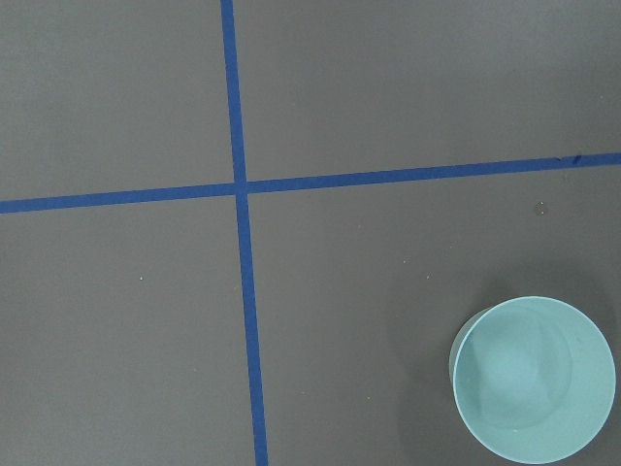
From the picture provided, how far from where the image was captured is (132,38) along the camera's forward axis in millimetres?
382

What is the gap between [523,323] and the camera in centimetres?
37.6

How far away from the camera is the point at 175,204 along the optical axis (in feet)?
1.239

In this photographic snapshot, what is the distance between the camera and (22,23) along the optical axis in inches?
14.98

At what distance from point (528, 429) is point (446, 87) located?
0.291 meters

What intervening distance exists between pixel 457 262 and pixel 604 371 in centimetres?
13.6

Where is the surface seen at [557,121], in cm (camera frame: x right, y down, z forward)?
(21.2, -9.7, 38.5)

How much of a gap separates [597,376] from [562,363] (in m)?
0.028

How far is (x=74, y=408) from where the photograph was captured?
37.0cm

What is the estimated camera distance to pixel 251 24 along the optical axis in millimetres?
384

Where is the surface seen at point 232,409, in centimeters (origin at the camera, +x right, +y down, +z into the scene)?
(-6.5, 14.4, 37.3)

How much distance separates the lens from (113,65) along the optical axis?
1.248ft

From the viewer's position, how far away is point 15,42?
1.246ft

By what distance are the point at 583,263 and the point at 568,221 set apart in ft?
0.124

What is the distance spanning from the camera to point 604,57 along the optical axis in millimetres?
388

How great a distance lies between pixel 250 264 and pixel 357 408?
0.149 meters

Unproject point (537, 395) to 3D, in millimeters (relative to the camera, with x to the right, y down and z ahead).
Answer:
(189, 134, 374)

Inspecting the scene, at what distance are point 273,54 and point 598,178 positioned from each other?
0.974 feet
